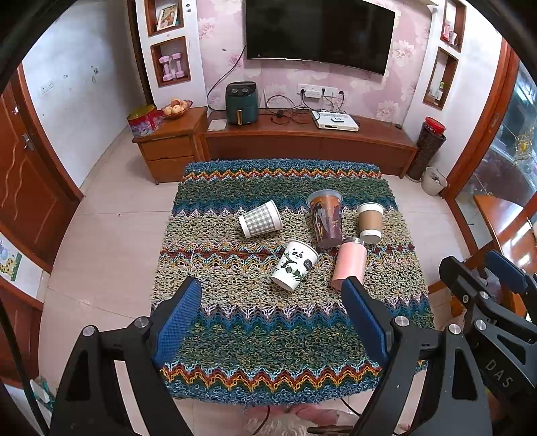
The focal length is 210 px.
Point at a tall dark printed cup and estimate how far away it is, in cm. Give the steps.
Location: (327, 217)
Endpoints: (321, 190), (336, 246)
Apparent size = sqrt((336 - 321)^2 + (246 - 190)^2) = 58 px
True size: about 13.2 cm
Depth = focal length * true size / apparent size = 210 * 13.2 / 58 = 47.8 cm
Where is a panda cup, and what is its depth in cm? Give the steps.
Location: (295, 264)
Endpoints: (283, 288), (307, 244)
Apparent size = sqrt((307 - 283)^2 + (288 - 244)^2) = 50 px
True size: about 9.5 cm
Depth = focal length * true size / apparent size = 210 * 9.5 / 50 = 39.9 cm
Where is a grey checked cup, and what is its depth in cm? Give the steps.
Location: (259, 220)
Endpoints: (242, 228), (279, 213)
Apparent size = sqrt((279 - 242)^2 + (228 - 213)^2) = 40 px
True size: about 8.5 cm
Depth = focal length * true size / apparent size = 210 * 8.5 / 40 = 44.6 cm
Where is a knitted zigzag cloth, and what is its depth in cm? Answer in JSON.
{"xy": [268, 335], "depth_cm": 35.7}
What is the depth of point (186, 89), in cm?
124.5
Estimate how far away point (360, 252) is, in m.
0.393
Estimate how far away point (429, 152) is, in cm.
133.5
